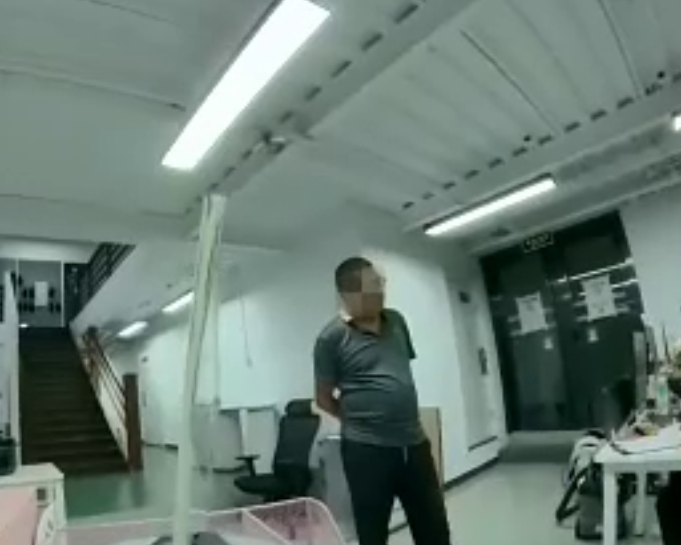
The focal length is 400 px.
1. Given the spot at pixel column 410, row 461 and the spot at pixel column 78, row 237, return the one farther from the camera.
The spot at pixel column 78, row 237
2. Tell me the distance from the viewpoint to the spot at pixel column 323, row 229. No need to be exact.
About 4.0 m
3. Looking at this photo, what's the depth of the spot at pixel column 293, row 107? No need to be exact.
About 2.5 m
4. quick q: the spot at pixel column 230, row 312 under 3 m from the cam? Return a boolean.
False
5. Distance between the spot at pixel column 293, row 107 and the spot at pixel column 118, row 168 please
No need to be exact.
About 1.3 m
